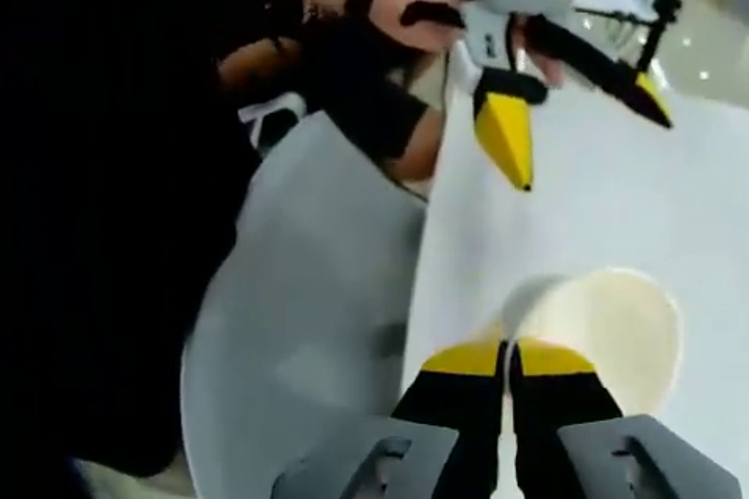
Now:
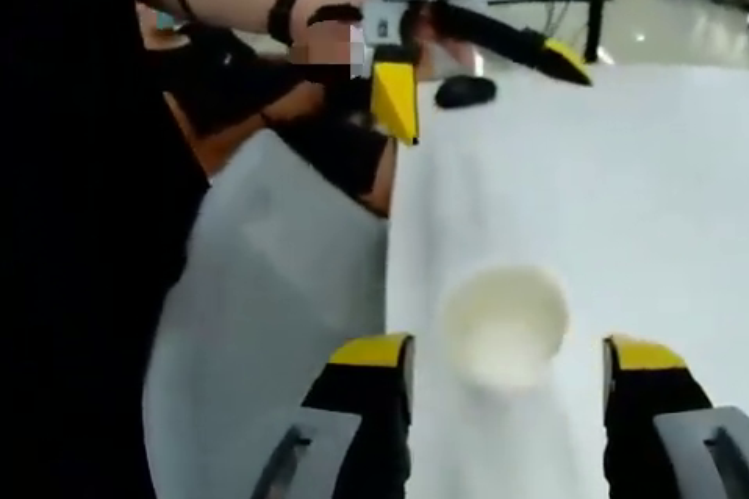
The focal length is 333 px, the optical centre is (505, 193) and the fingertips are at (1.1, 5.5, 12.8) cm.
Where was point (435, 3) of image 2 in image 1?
[535, 17]
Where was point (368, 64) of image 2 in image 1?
[472, 84]
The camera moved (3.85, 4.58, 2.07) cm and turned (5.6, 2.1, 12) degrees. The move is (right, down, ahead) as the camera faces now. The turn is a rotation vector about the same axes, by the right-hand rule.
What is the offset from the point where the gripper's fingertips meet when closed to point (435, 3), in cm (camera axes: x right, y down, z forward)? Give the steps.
Same point in image 1: (535, 17)
Lens distortion: too large to triangulate
Depth ≈ 22.7 cm
Right of the camera ≈ -5.5 cm
Down from the camera ≈ -14.9 cm
Offset = (right, down, depth) − fingertips = (-5.5, -14.9, 22.7) − (1.1, 5.5, 12.8) = (-6.6, -20.4, 9.9) cm
Would the fingertips close on that exact spot? no
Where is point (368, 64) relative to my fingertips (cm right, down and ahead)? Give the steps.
Same point in image 1: (472, 84)
Lens distortion: too large to triangulate
Depth ≈ 17.1 cm
Right of the camera ≈ -7.9 cm
Down from the camera ≈ -7.5 cm
Offset = (right, down, depth) − fingertips = (-7.9, -7.5, 17.1) − (1.1, 5.5, 12.8) = (-9.0, -13.0, 4.3) cm
Would the fingertips close on that exact spot? no
